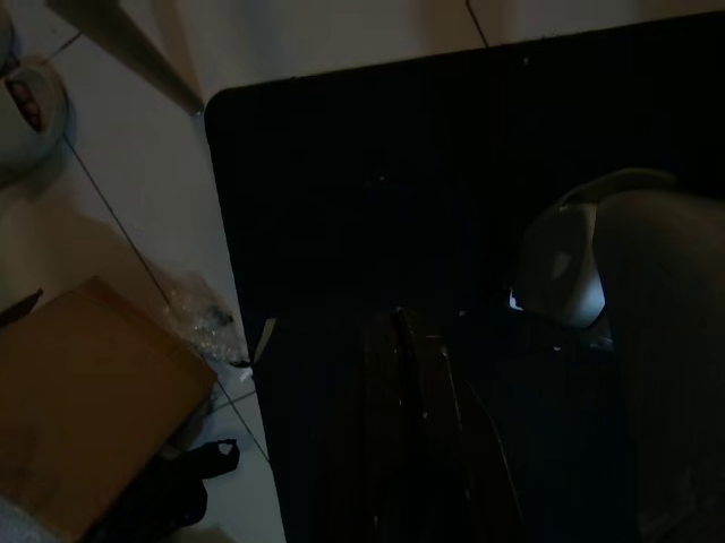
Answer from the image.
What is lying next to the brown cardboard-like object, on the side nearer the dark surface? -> A piece of crumpled clear plastic is lying next to it.
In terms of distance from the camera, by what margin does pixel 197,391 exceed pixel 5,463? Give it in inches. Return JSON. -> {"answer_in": 8.7}
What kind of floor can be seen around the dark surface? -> It is a pale tiled floor with dark lines between the tiles.
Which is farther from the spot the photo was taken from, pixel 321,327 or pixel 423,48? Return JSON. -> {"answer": "pixel 321,327"}
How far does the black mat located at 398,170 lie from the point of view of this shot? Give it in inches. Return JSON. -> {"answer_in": 24.6}
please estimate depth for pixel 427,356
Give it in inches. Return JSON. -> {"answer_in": 3.2}
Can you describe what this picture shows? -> A dimly lit view looks down on a large dark surface with a rounded corner, with a pale tiled floor, a brown cardboard-like object and clear plastic to its left, and a pale rounded object on the right.
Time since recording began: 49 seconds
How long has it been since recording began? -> It has been 49 seconds since recording began.
